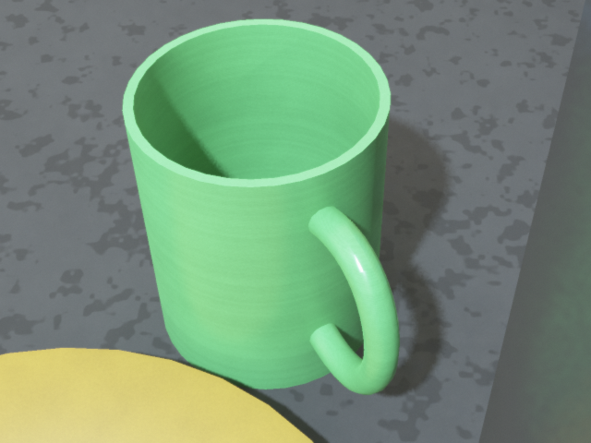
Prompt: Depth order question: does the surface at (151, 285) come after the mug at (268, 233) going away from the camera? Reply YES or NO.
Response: YES

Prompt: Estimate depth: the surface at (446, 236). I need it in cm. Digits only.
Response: 35.6

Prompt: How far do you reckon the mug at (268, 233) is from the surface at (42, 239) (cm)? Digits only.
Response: 14.0

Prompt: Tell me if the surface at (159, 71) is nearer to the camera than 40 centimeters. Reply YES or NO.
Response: YES

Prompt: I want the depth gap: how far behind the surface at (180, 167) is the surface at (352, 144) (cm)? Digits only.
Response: 6.2

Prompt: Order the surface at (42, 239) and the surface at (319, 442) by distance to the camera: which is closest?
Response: surface at (319, 442)

